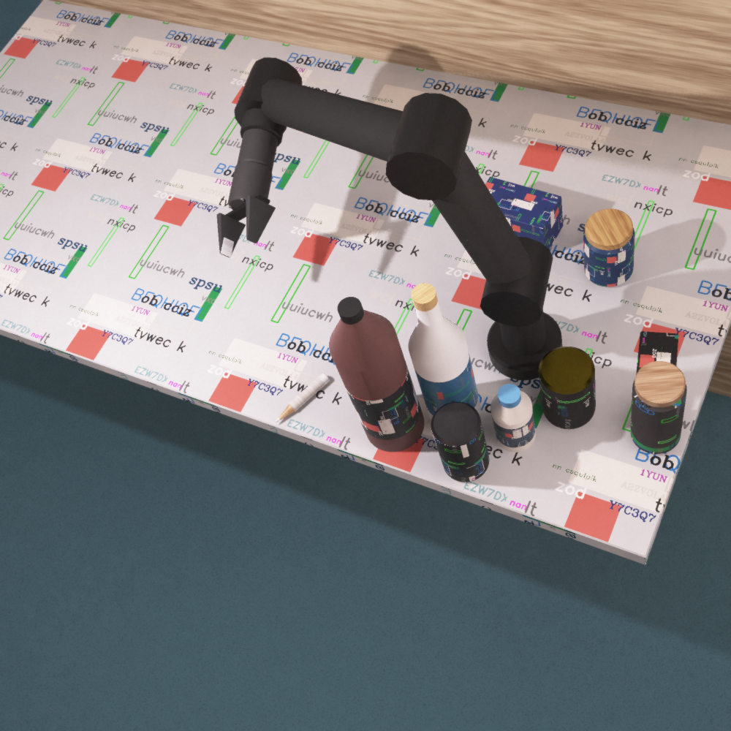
1. Find the depth of the bottle near (x=513, y=419). (Unit: centimetres) No need to be exact.
Looks like 134cm.
2. Find the depth of the can near (x=567, y=387). (Unit: centimetres) No need to be exact.
Looks like 132cm.
3. Find the depth of the spot at (x=683, y=270). (Unit: centimetres) No need to be exact.
Looks like 151cm.
4. Find the depth of the jar near (x=658, y=407). (Unit: centimetres) No need to be exact.
Looks like 126cm.
